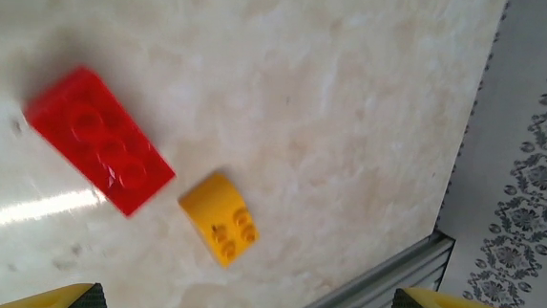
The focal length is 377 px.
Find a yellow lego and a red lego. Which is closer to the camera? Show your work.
Yellow lego: at (220, 217), depth ≈ 22.2 cm
Red lego: at (99, 139), depth ≈ 15.8 cm
Comparison: 15.8 < 22.2
Closer to the camera: red lego
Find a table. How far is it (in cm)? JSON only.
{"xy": [329, 77], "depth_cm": 26.0}
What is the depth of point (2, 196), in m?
0.164
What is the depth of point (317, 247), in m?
0.334
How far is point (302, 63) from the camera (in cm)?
24.0
